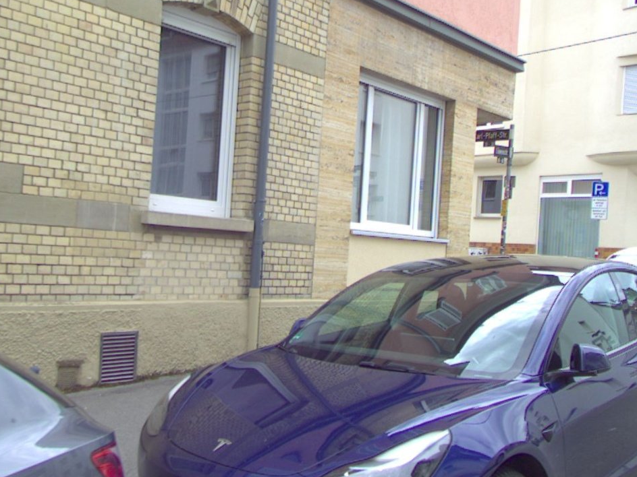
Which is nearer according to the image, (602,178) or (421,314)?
(421,314)

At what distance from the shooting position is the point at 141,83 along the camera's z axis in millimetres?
5921

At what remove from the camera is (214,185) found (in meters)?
7.09

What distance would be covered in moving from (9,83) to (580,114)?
822 inches

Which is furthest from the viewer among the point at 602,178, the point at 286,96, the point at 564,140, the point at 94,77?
the point at 564,140

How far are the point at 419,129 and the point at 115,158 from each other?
517cm

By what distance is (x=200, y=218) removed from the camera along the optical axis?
637 centimetres

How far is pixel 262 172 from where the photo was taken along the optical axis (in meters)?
6.96

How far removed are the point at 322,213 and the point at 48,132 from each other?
3522mm

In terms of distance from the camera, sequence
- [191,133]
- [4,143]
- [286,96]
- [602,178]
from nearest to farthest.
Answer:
[4,143]
[191,133]
[286,96]
[602,178]

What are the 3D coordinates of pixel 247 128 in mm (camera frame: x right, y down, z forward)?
(-759, -1111, 6991)

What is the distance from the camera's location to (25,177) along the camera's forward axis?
5084 millimetres

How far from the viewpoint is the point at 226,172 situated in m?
7.09

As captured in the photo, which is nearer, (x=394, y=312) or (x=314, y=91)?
(x=394, y=312)

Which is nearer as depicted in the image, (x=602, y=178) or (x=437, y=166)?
(x=437, y=166)

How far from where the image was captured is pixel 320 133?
784 centimetres

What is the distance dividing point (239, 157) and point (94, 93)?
189cm

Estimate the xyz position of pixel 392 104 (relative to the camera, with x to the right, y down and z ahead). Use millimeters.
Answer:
(972, -1763, 9463)

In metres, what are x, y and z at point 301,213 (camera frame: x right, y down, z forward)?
(-0.21, -0.27, 7.67)

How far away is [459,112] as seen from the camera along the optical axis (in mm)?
10137

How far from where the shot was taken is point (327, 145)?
791 cm

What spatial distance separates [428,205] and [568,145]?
47.3 ft

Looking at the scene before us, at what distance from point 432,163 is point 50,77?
6364 millimetres
